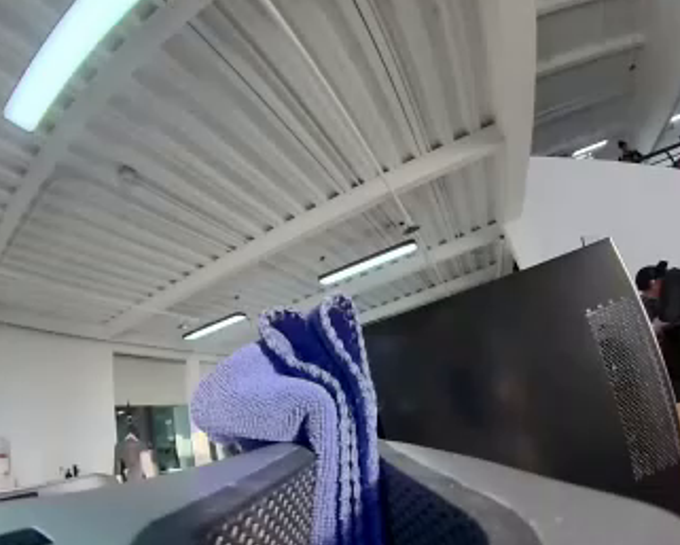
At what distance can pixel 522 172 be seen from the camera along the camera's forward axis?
264.7 centimetres

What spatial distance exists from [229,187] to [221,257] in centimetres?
110.7

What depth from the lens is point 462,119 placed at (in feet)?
7.607

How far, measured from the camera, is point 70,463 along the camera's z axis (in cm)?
318.1

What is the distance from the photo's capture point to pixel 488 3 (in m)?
1.379

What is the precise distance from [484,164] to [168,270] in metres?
3.490

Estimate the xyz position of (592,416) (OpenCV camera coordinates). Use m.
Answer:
(0.280, 0.158, 0.281)

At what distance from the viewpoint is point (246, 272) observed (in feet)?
12.496

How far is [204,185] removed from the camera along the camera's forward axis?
7.802ft

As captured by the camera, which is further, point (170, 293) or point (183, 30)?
point (170, 293)

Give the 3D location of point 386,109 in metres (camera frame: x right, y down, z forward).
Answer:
(0.326, -1.153, 2.116)

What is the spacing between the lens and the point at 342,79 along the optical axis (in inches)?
72.22

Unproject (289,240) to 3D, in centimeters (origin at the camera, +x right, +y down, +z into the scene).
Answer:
(-49.0, -30.7, 305.8)

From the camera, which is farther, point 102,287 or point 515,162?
point 102,287

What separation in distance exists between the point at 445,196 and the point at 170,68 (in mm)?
2713

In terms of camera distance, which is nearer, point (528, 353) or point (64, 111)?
point (528, 353)

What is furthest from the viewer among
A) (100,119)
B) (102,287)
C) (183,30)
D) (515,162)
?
(102,287)

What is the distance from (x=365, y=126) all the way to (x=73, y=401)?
501.1cm

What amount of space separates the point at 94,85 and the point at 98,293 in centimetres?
287.1

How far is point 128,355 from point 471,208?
5424 mm

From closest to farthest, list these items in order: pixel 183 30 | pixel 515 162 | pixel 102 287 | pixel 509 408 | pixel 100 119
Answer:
1. pixel 509 408
2. pixel 183 30
3. pixel 100 119
4. pixel 515 162
5. pixel 102 287

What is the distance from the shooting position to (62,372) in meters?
3.522

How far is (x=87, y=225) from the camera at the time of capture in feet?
7.758
